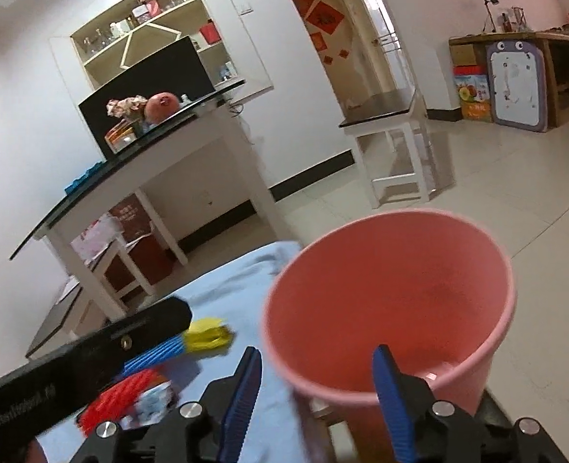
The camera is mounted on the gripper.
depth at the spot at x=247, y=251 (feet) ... 5.4
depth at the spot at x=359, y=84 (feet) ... 10.1
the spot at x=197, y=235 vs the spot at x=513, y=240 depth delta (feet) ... 3.8
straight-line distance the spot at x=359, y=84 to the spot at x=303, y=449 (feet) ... 11.6
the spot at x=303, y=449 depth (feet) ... 0.5
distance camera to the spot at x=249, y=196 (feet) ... 6.7
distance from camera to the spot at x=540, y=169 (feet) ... 3.7
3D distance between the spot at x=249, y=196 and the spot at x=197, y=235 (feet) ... 1.5
